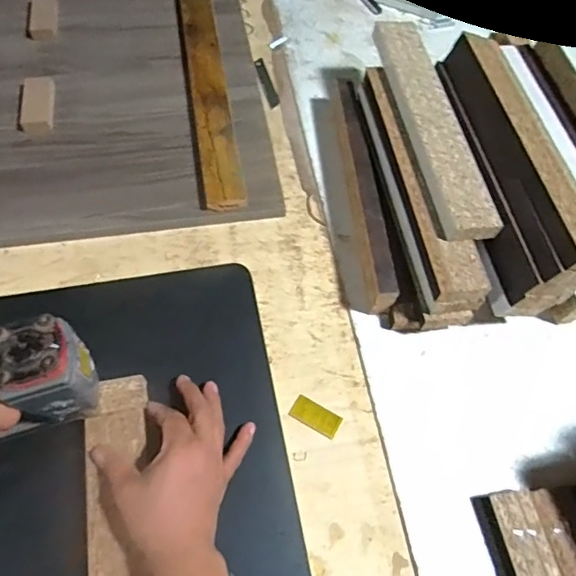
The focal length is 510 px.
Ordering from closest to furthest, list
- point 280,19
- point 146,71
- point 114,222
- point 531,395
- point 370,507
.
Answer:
1. point 370,507
2. point 531,395
3. point 114,222
4. point 146,71
5. point 280,19

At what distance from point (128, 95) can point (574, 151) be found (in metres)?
0.541

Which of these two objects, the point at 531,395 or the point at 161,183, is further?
the point at 161,183

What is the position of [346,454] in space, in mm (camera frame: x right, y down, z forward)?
(55, 156, 474)

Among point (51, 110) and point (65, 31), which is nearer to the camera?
point (51, 110)

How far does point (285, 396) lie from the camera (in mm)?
498

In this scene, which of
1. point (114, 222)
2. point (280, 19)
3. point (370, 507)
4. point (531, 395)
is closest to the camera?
point (370, 507)

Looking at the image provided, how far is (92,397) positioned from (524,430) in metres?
0.397

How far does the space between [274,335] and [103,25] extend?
53.5 cm

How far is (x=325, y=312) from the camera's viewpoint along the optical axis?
0.544 metres

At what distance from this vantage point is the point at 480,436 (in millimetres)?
496

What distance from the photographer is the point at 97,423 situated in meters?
0.441

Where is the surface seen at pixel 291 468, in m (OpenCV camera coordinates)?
(0.003, 0.166, 0.466)

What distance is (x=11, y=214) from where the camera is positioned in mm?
577

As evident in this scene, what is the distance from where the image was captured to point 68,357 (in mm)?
329

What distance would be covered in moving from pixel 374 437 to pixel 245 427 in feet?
0.411

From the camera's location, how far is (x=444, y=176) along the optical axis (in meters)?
0.512

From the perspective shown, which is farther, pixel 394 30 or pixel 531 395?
pixel 394 30

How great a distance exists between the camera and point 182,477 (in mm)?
381

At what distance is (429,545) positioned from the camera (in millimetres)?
440

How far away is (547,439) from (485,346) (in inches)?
4.12

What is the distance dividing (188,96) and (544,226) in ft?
1.497

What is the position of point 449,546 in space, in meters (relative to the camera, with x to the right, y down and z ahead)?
(0.141, 0.224, 0.439)
